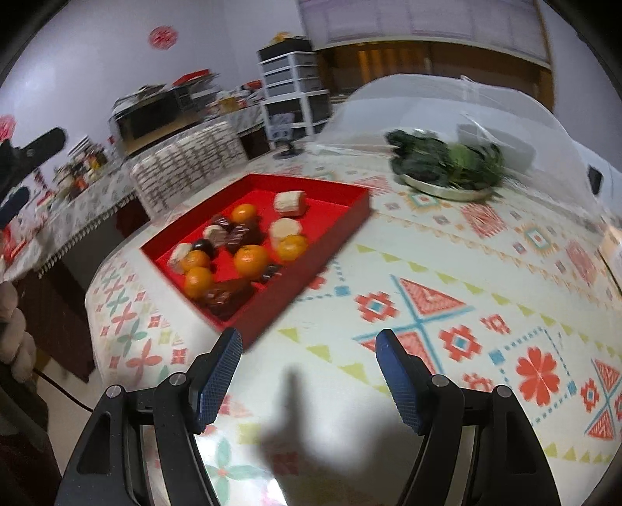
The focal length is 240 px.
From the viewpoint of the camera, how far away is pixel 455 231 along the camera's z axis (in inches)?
9.55

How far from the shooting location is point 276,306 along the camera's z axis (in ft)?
0.641

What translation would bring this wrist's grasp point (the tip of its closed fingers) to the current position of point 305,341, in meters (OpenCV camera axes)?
(-0.002, 0.020, 0.051)

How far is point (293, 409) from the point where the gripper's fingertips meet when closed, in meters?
0.061

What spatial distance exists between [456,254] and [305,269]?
161 millimetres

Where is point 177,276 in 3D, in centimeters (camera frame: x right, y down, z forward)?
(-16.2, 1.0, 26.7)

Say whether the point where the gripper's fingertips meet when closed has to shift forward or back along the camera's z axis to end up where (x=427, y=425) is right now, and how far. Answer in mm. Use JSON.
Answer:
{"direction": "back", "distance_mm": 72}

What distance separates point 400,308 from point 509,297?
11.4 centimetres

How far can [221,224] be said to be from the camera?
29.8 cm

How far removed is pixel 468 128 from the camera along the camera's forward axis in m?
0.372

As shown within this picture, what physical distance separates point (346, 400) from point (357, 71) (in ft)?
5.927

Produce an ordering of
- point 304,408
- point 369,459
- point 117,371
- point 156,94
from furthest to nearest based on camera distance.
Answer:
point 156,94
point 117,371
point 304,408
point 369,459

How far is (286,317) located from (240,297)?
45 millimetres

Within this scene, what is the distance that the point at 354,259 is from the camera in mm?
238

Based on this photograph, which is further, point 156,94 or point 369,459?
point 156,94

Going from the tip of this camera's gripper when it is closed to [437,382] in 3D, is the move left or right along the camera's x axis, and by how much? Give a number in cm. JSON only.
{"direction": "right", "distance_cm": 4.6}

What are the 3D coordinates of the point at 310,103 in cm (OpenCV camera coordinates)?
(1.9, -101.4, 121.7)

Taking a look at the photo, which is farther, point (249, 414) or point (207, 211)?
point (207, 211)

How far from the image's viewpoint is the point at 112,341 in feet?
0.677

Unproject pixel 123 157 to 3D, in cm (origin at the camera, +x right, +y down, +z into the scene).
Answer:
(-96.1, -58.4, 87.0)

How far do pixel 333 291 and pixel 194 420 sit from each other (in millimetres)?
166

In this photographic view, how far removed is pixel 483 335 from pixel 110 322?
1.352 ft

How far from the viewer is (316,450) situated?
0.118 meters

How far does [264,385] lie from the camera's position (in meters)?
0.158

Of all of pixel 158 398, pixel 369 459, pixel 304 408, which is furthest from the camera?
pixel 304 408

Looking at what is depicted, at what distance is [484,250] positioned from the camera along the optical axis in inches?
8.38
